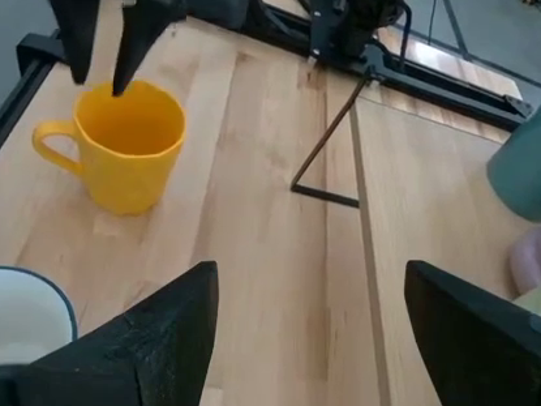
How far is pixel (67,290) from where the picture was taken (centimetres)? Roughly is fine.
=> 35
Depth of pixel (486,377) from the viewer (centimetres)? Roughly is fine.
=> 7
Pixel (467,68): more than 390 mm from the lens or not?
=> yes
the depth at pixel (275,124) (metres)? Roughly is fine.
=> 0.54
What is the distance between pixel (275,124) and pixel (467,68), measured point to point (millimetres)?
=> 499
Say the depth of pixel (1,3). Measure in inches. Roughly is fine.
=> 63
